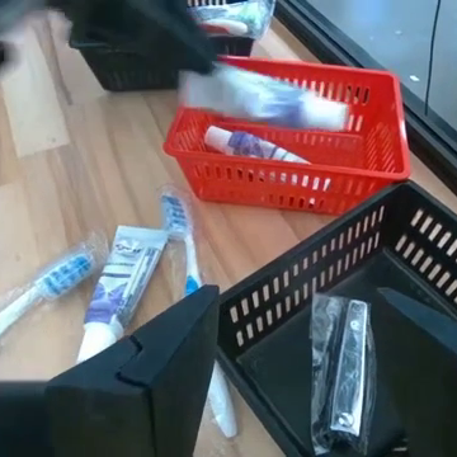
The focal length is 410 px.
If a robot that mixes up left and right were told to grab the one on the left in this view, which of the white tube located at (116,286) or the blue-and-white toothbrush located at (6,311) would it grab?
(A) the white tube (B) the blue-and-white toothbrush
(A)
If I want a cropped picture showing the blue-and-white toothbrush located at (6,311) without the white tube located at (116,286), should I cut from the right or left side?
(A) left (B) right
(B)
